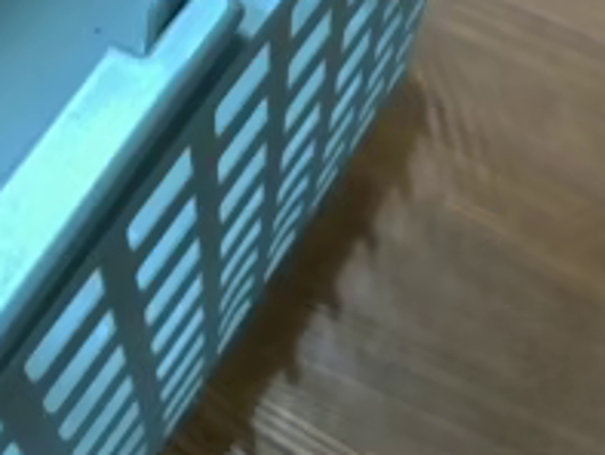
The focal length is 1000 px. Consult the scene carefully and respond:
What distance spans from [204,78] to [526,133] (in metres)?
0.356

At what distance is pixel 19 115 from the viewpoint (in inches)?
18.91

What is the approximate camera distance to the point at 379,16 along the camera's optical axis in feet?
1.141

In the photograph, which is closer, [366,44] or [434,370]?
[366,44]

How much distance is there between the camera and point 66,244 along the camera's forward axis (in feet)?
0.516

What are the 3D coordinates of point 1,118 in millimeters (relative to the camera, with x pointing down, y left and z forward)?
(-48, 129, 479)

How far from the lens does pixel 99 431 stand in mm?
286

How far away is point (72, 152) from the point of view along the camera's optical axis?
163mm

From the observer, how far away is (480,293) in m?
0.463

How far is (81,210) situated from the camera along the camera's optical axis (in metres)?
0.159

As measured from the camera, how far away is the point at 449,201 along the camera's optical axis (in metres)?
0.488

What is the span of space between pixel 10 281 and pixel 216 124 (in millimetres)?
106

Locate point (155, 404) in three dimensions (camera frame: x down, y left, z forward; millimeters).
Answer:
(57, 45, 331)

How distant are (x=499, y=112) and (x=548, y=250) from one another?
84mm

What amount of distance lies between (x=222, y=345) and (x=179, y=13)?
8.92 inches

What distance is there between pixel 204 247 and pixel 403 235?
0.203 metres

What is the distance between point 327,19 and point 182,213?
3.01 inches

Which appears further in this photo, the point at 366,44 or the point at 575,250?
the point at 575,250

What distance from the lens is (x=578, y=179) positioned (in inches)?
19.47

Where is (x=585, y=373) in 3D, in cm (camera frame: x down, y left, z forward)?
(6.7, -13.0, 44.2)
